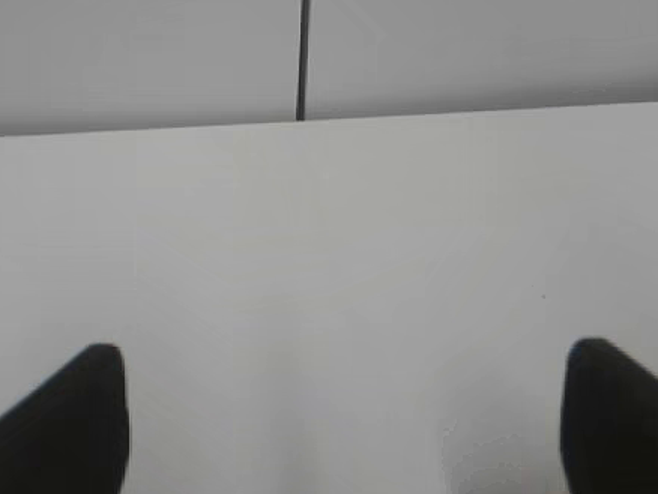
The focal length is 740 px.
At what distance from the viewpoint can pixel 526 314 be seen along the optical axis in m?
0.39

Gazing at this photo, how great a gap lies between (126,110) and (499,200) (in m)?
0.26

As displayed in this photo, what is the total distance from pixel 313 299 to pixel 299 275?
0.02 m

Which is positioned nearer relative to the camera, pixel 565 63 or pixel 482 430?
pixel 482 430

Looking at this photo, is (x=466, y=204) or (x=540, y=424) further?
(x=466, y=204)

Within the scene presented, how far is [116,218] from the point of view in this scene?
0.43m

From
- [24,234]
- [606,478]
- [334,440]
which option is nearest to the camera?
[606,478]

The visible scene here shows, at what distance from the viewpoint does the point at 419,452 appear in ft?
1.09

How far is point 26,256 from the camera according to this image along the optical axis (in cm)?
40.2

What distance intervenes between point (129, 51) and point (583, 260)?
12.23 inches

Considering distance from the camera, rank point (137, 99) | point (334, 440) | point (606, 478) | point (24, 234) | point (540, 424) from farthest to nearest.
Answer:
1. point (137, 99)
2. point (24, 234)
3. point (334, 440)
4. point (540, 424)
5. point (606, 478)

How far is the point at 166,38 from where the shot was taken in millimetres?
474

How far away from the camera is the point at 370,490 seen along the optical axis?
319 mm

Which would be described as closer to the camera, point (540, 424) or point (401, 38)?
point (540, 424)

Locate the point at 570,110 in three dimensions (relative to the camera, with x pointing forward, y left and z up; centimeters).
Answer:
(52.2, -17.2, 9.8)

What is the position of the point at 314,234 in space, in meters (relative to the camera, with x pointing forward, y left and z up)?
(0.423, 0.008, 0.007)

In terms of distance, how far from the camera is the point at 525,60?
0.54m

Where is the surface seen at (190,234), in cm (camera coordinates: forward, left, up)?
(41.9, 7.9, 0.7)

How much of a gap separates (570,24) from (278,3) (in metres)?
0.21

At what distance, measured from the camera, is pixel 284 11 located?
475mm

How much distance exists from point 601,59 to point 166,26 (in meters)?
0.32

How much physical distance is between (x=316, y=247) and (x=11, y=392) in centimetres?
16.8

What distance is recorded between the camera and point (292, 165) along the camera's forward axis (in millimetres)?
466
